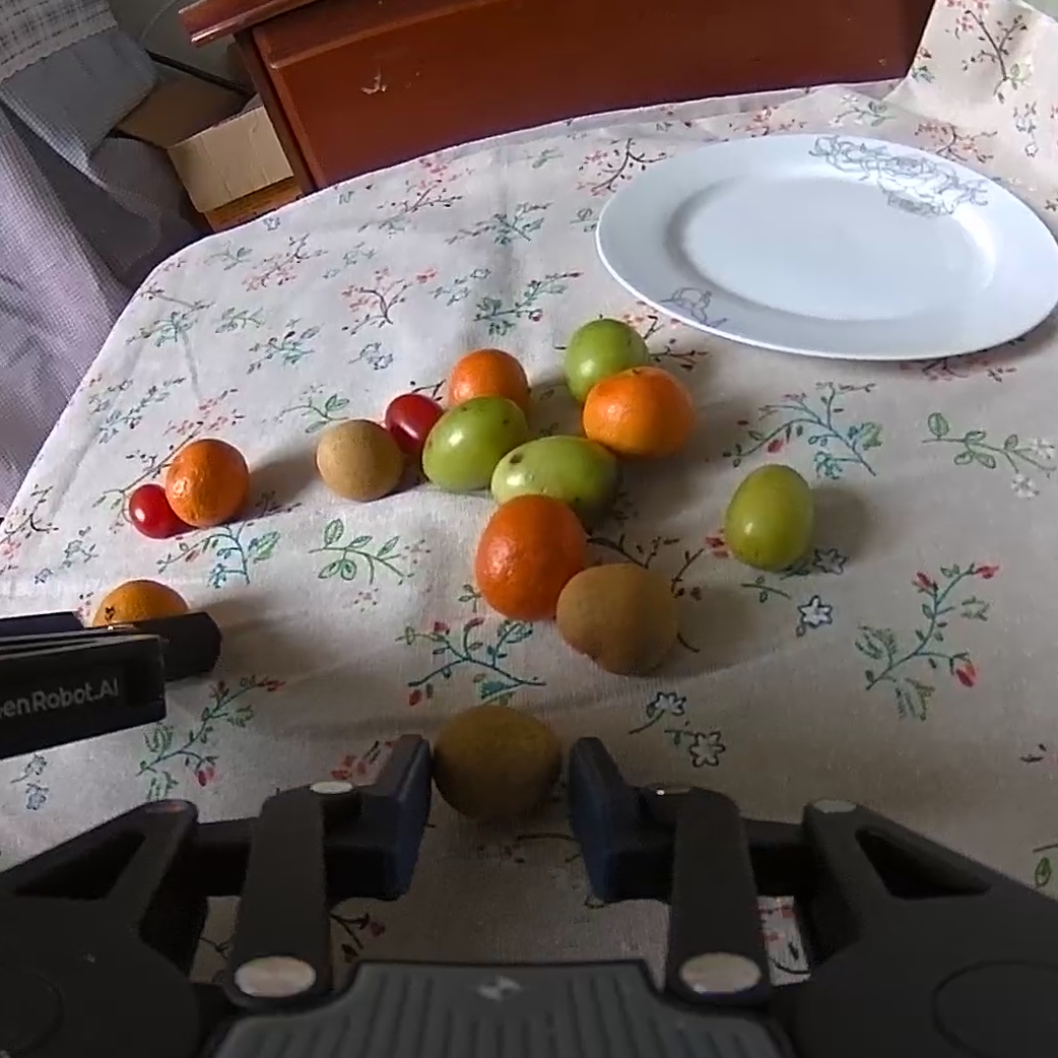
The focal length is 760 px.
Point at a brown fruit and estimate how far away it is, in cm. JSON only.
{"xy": [616, 611], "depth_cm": 17.4}
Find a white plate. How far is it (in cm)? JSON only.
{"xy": [824, 245], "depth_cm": 27.9}
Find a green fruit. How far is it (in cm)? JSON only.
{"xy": [769, 515], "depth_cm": 18.3}
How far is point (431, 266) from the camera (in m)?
0.349
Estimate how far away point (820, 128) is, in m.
0.358
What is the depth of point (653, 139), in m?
0.373
